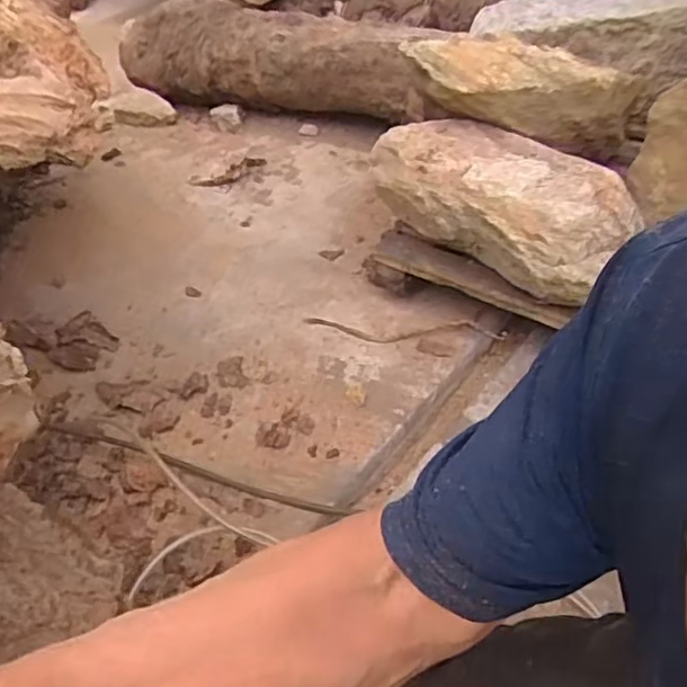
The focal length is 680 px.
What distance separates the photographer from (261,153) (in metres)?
2.007

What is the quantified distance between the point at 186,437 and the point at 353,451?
292 millimetres

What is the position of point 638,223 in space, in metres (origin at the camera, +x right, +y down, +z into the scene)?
(0.472, -0.192, 1.093)

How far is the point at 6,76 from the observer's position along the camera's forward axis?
925mm

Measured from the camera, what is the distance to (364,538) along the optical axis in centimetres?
37.9

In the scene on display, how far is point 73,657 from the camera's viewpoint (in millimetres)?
315

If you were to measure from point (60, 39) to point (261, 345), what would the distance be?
61.7 cm

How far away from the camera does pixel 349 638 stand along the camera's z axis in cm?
36.2

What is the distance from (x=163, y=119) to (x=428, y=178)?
1.329 metres

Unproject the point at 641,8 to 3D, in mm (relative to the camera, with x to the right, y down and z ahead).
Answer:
(644, -725, 1474)

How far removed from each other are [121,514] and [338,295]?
630 mm

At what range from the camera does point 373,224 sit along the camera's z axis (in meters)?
1.652

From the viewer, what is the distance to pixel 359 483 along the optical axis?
1066 mm

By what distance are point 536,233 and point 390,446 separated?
1.348 feet

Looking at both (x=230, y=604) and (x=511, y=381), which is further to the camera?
(x=511, y=381)

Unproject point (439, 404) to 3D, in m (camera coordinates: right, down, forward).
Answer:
(0.171, 0.109, 1.210)

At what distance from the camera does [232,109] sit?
84.98 inches

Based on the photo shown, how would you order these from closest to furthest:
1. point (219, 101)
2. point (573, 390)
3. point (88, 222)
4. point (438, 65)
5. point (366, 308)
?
point (573, 390) → point (438, 65) → point (366, 308) → point (88, 222) → point (219, 101)

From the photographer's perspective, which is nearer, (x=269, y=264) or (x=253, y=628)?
(x=253, y=628)

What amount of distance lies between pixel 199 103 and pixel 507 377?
58.70 inches

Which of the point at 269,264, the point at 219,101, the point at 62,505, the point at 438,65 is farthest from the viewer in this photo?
the point at 219,101

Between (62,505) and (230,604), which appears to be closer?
(230,604)

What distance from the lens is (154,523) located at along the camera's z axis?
3.422 ft
